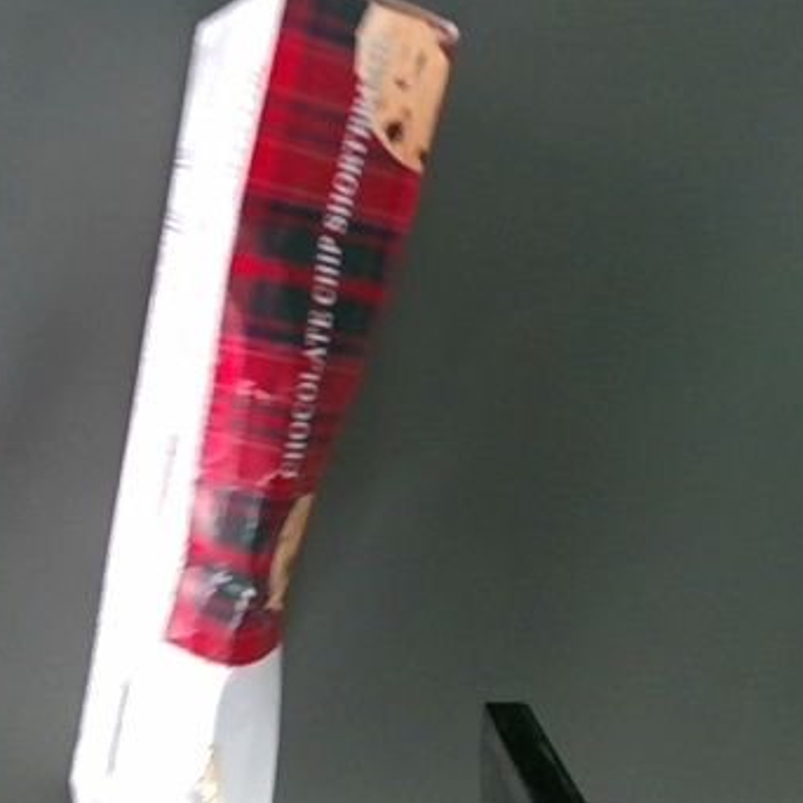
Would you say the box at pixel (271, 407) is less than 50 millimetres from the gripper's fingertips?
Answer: No
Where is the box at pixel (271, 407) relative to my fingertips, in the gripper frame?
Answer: Right by 11 millimetres, up by 46 millimetres, forward by 55 millimetres
